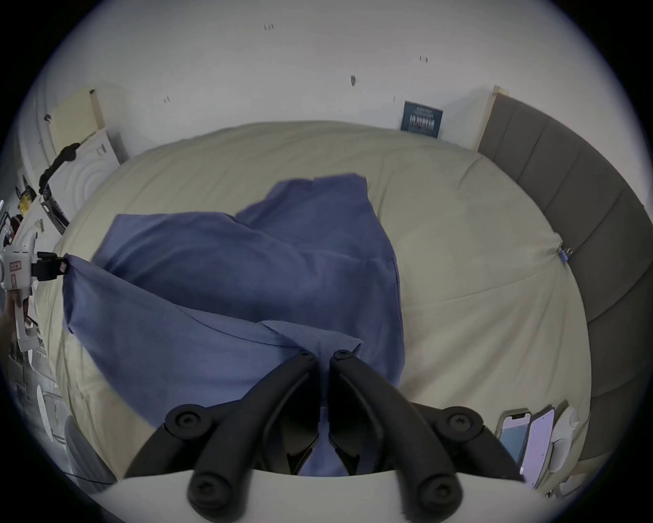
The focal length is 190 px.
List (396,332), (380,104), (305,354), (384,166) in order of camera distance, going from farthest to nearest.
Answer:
(380,104) > (384,166) > (396,332) > (305,354)

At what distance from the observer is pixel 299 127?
1.883 ft

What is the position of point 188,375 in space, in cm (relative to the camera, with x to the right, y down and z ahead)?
(-14.5, 11.9, 14.6)

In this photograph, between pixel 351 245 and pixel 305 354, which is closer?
pixel 305 354

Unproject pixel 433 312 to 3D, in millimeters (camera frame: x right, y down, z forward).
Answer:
(121, 57, 194)

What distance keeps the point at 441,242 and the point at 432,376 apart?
0.600 feet

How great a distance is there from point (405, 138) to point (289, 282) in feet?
2.04

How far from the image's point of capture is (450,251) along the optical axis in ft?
0.78

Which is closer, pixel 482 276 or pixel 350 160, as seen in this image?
pixel 482 276

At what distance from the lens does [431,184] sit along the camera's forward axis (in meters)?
0.34

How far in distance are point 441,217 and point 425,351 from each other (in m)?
0.22

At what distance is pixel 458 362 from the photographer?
0.16 m

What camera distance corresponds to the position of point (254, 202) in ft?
0.94

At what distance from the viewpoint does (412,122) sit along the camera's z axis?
0.65m

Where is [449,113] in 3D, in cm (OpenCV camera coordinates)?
(53.5, -64.6, 56.2)

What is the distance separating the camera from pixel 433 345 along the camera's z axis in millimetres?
173

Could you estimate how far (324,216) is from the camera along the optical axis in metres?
0.26

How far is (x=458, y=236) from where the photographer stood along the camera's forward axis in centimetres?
25.5

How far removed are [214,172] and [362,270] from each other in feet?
1.39

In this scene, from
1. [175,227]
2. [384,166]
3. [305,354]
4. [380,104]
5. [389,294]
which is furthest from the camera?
[380,104]

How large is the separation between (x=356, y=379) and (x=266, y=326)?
0.11m

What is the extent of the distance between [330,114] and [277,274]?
2.643ft

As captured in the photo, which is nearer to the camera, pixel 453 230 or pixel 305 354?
pixel 305 354
